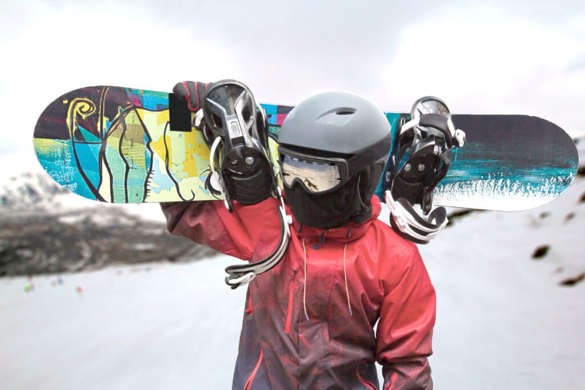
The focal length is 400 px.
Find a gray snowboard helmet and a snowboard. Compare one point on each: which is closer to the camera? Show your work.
Gray snowboard helmet: at (333, 157), depth: about 90.2 cm
Snowboard: at (176, 151), depth: about 117.2 cm
Depths: 90.2 < 117.2
Closer to the camera: gray snowboard helmet
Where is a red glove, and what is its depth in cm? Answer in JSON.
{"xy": [192, 93], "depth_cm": 105.5}
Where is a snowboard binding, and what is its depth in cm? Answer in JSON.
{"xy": [240, 163], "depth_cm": 97.0}
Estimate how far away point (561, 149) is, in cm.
122.4
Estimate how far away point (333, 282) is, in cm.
99.0
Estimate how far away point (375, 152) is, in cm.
93.5
